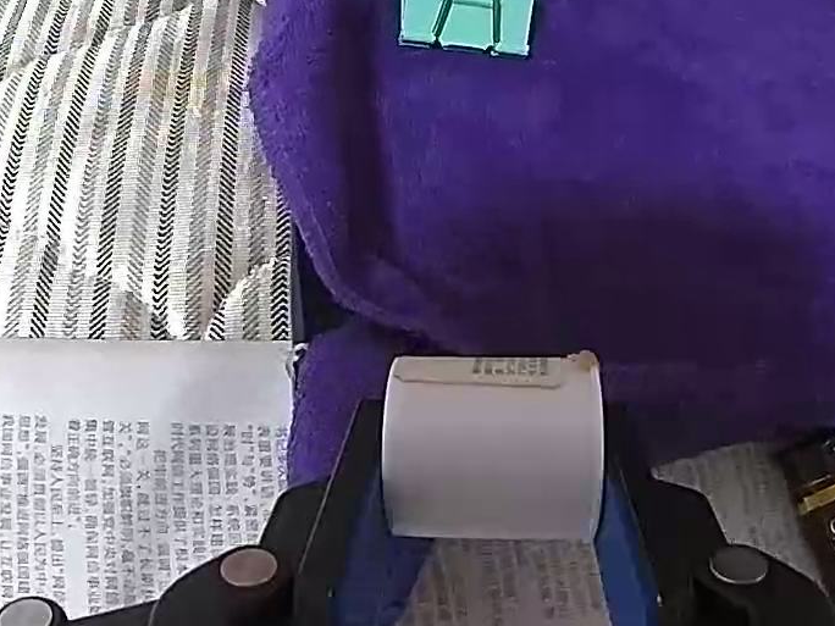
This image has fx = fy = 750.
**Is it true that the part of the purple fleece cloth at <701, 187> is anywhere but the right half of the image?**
no

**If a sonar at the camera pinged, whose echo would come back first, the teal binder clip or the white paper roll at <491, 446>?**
the white paper roll

